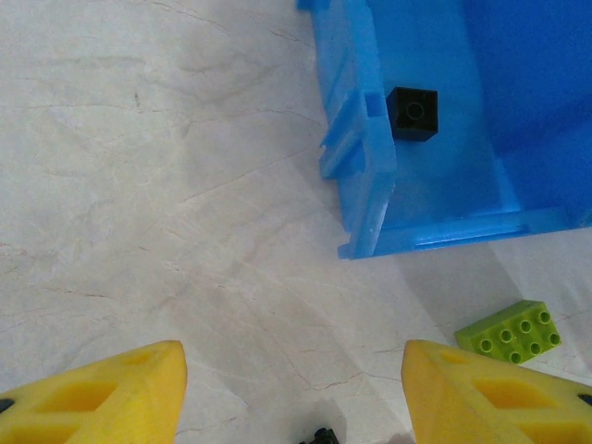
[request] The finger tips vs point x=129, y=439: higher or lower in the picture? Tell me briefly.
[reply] In the picture, the finger tips appear higher than point x=129, y=439.
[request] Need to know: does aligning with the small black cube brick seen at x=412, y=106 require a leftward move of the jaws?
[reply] no
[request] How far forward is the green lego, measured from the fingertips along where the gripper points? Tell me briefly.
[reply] I'd say 12 centimetres.
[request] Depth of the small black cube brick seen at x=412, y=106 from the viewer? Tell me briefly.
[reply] Roughly 26 centimetres from the viewpoint.
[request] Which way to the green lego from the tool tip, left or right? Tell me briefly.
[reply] For the green lego, it's right.
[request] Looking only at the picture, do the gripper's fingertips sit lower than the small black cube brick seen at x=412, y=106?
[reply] Yes.
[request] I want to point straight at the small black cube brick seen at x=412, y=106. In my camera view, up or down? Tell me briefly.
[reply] The gripper should go up.
